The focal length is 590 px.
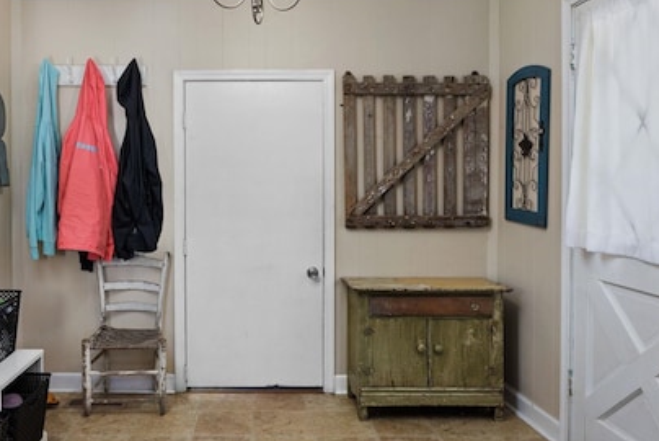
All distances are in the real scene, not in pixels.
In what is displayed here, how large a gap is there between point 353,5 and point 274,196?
1257mm

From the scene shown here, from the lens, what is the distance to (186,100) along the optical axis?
11.3 ft

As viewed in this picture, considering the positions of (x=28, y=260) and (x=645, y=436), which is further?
(x=28, y=260)

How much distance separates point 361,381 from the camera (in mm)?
3275

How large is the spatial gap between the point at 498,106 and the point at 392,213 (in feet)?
2.95

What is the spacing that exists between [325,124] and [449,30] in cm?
95

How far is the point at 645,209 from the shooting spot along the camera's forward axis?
2.36m

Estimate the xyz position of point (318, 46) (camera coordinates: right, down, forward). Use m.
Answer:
(-0.07, -1.06, 3.52)

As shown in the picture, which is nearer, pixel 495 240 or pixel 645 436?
pixel 645 436

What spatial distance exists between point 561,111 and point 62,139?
8.84 ft

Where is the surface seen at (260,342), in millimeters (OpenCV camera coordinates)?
(-431, 735, 3610)

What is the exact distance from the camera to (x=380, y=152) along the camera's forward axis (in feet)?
11.8

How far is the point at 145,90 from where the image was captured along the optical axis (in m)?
3.40

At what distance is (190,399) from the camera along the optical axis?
3467mm

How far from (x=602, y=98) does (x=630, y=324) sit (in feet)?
3.04

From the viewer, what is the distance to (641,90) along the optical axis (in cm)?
236

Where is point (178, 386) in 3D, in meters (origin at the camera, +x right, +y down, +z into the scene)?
(-0.92, 1.00, 3.54)

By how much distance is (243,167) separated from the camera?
3515 mm

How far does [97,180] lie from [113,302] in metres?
0.76

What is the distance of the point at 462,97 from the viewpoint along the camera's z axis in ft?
11.8

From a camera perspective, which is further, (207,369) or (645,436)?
(207,369)
